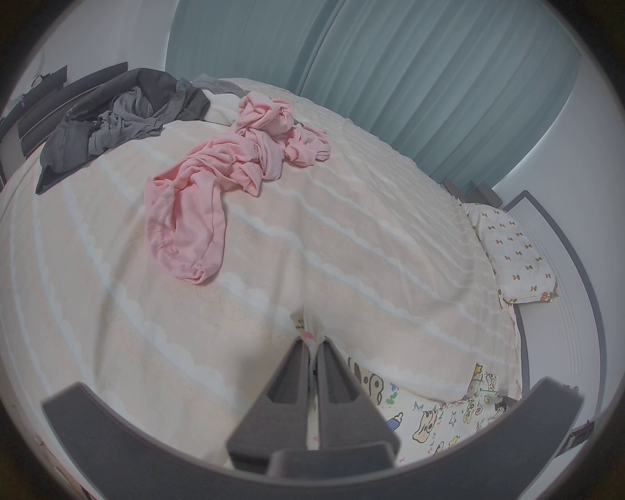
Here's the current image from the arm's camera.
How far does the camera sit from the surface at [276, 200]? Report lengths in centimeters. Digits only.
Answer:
22.5
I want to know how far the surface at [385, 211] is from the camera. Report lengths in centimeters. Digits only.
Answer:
31.4
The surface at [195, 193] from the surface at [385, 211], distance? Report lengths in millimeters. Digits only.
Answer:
317
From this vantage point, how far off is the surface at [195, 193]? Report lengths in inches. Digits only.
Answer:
6.3
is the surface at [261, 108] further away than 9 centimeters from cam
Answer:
yes
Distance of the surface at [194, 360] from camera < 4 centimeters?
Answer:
no
